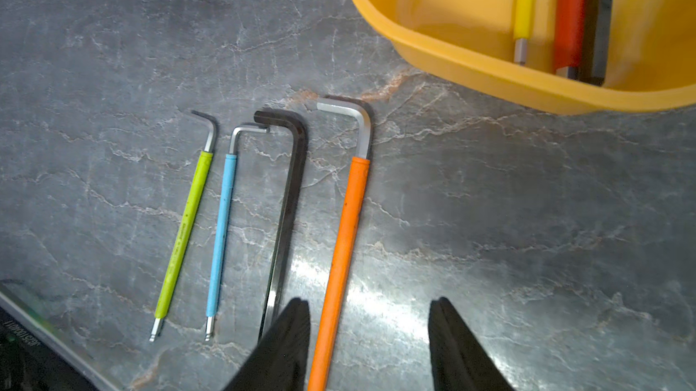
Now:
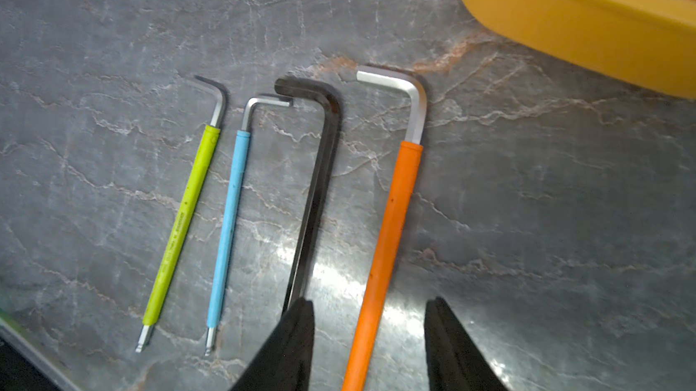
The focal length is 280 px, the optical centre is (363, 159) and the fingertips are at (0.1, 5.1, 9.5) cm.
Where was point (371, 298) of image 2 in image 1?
[334, 284]
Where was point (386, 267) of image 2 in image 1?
[345, 259]
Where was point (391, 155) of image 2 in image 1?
[347, 168]
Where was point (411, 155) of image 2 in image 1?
[360, 167]
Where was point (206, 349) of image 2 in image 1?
[206, 335]
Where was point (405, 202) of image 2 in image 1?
[357, 206]
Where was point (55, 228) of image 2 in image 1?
[81, 242]
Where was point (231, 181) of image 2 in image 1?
[223, 195]
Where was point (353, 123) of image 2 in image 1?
[317, 143]
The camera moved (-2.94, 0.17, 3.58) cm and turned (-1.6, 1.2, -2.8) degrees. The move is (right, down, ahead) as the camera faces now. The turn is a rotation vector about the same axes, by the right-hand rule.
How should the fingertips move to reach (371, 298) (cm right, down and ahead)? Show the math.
In image 1: (334, 284)
Lens distortion: small
With the camera's turn undone = (334, 284) rotated by (1.6, -1.2, 2.8) degrees = (323, 273)
Parallax in x = 323 - 371 = -48 px
Pixels from centre = 323 - 363 = -40 px
Depth = (focal length * move right - pixels from centre * move ahead) / parallax = (280 * (-2.94) - (-40) * 3.58) / (-48) = (-823.2 - (-143.2)) / (-48) = -680 / (-48) = 14.2 cm
Right of the camera ≈ 0.4 cm
Down from the camera ≈ 6.6 cm
From the fingertips = (right, down, depth) - fingertips = (0.4, 6.6, 14.2) - (0.1, 5.1, 9.5) = (0.3, 1.5, 4.7) cm
Between the fingers? no
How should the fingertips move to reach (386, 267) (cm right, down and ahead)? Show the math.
In image 1: (345, 259)
Lens distortion: small
With the camera's turn undone = (345, 259) rotated by (1.6, -1.2, 2.8) degrees = (335, 249)
Parallax in x = 335 - 386 = -51 px
Pixels from centre = 335 - 363 = -28 px
Depth = (focal length * move right - pixels from centre * move ahead) / parallax = (280 * (-2.94) - (-28) * 3.58) / (-51) = (-823.2 - (-100.24)) / (-51) = -722.96 / (-51) = 14.2 cm
Right of the camera ≈ 1.1 cm
Down from the camera ≈ 5.1 cm
From the fingertips = (right, down, depth) - fingertips = (1.1, 5.1, 14.2) - (0.1, 5.1, 9.5) = (1.0, 0.0, 4.7) cm
Between the fingers? no
